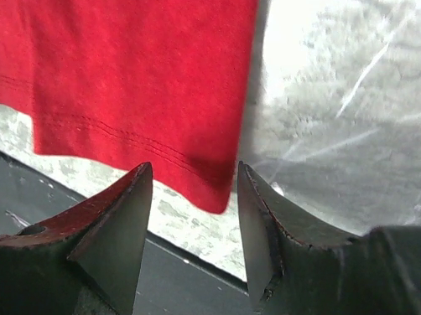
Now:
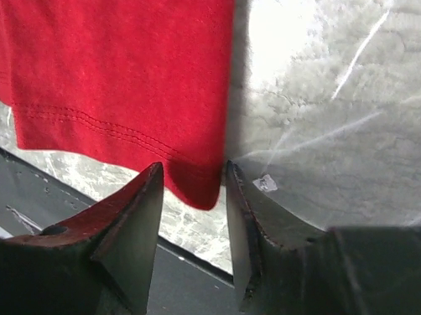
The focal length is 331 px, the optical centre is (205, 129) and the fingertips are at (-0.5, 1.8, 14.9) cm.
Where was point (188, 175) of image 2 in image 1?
[201, 181]
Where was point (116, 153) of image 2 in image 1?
[130, 160]
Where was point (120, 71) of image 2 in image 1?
[140, 85]
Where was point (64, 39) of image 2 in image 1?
[88, 53]
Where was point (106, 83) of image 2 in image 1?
[126, 95]
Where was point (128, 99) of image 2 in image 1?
[146, 110]
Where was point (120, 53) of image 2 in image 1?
[142, 68]
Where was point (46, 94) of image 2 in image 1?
[65, 103]
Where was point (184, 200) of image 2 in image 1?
[195, 205]
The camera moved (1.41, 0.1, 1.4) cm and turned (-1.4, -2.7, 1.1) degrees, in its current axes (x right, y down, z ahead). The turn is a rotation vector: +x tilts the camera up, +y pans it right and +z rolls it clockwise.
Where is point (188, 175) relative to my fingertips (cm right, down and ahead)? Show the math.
In image 1: (201, 181)
Lens distortion: small
Corrected for the turn = (201, 181) rotated by (1.4, 2.7, -1.1) degrees = (218, 173)
Parallax in x = 218 − 188 = 30 px
Pixels from centre = 218 − 205 = 13 px
Depth = (focal length × move right − pixels from centre × move ahead) / parallax = (331 × 1.41 − 13 × 1.4) / 30 = (466.71 − 18.2) / 30 = 448.51 / 30 = 15.0 cm
Right of the camera = (x − centre x) × depth / focal length = (188 − 205) × 15.0 / 331 = -0.8 cm
Down from the camera = (y − centre y) × depth / focal length = (175 − 129) × 15.0 / 331 = 2.1 cm
From the fingertips = (right, down, depth) − fingertips = (-0.8, 2.1, 15.0) − (-0.5, 1.8, 14.9) = (-0.3, 0.3, 0.1) cm
If I closed now, would that point be between the fingertips? yes
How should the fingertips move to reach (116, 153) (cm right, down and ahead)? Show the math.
In image 1: (130, 160)
Lens distortion: small
Corrected for the turn = (130, 160) rotated by (1.4, 2.7, -1.1) degrees = (147, 153)
Parallax in x = 147 − 116 = 31 px
Pixels from centre = 147 − 205 = -58 px
Depth = (focal length × move right − pixels from centre × move ahead) / parallax = (331 × 1.41 − (-58) × 1.4) / 31 = (466.71 − (-81.2)) / 31 = 547.91 / 31 = 17.7 cm
Right of the camera = (x − centre x) × depth / focal length = (116 − 205) × 17.7 / 331 = -4.8 cm
Down from the camera = (y − centre y) × depth / focal length = (153 − 129) × 17.7 / 331 = 1.3 cm
From the fingertips = (right, down, depth) − fingertips = (-4.8, 1.3, 17.7) − (-0.5, 1.8, 14.9) = (-4.3, -0.5, 2.8) cm
If I closed now, would that point be between the fingertips? no
